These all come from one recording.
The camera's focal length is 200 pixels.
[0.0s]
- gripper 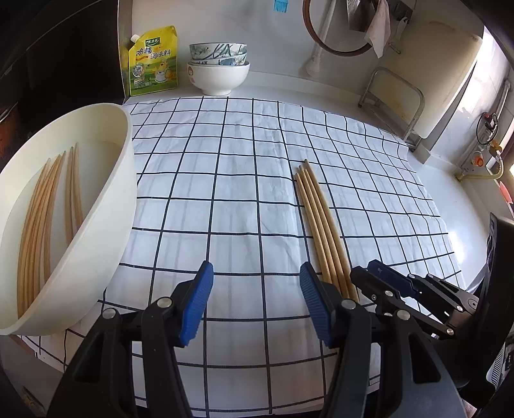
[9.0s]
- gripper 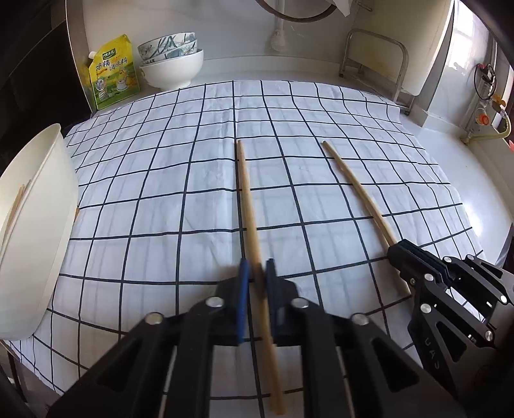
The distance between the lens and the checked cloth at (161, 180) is 6.7 inches.
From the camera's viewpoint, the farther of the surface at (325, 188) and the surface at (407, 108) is the surface at (407, 108).
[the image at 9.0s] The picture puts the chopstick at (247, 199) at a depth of 6.2 inches.
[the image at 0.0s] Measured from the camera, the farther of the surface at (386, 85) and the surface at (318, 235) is the surface at (386, 85).
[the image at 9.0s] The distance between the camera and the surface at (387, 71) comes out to 10.5 inches.
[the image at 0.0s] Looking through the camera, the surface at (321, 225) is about 7.8 inches away.
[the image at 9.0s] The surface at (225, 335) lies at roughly 2.5 inches from the camera.
